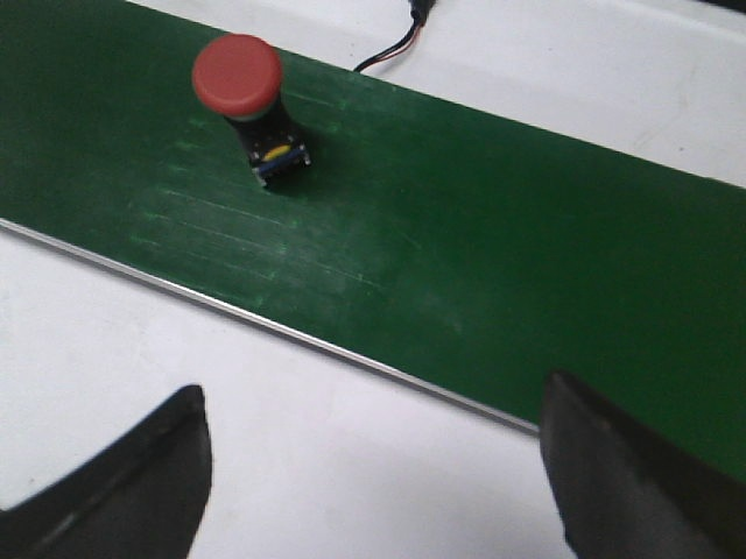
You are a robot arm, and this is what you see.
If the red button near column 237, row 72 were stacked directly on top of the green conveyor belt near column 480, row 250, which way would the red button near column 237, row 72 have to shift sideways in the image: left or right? right
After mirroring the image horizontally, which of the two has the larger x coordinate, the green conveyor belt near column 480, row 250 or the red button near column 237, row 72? the red button
